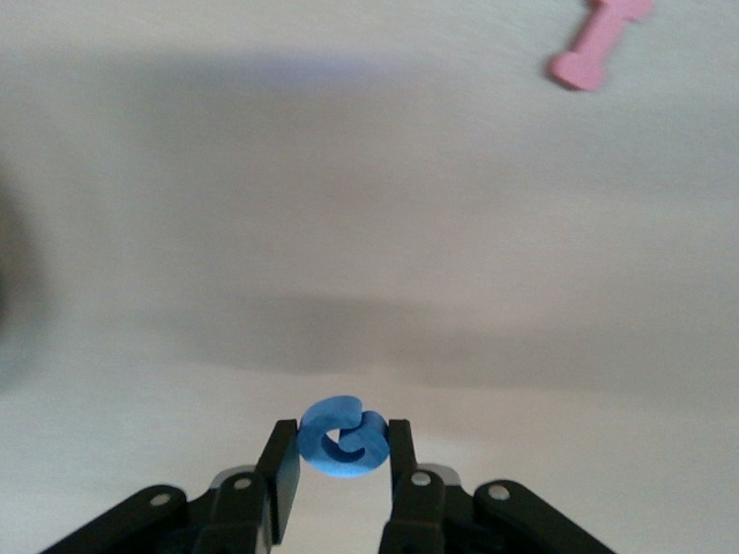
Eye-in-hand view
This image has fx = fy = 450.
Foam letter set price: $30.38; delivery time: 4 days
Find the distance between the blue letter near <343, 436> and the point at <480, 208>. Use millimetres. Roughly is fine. Approximately 101 millimetres.
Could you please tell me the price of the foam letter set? The foam letter set is priced at $30.38.
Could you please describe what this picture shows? A black two-fingered gripper holds a small curled blue piece above a pale surface, with a pink piece lying near the top right.
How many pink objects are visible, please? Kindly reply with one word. One
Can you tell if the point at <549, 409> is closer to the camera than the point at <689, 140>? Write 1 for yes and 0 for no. 0
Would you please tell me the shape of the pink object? It is a straight bar with wider ends, a little like a bone or a capital letter I.
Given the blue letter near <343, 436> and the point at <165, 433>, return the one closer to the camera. The blue letter near <343, 436> is nearer the lens.
